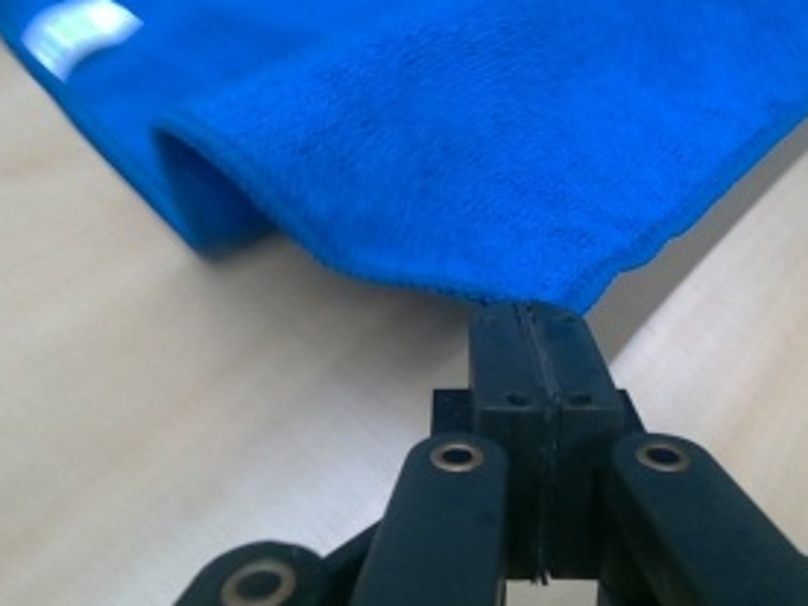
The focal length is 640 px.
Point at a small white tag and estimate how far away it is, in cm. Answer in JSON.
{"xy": [83, 24], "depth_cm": 21.8}
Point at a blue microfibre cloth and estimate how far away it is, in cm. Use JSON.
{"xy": [481, 124], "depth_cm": 18.1}
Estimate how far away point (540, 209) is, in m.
0.172
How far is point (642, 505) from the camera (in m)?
0.065
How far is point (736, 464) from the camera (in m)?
0.149
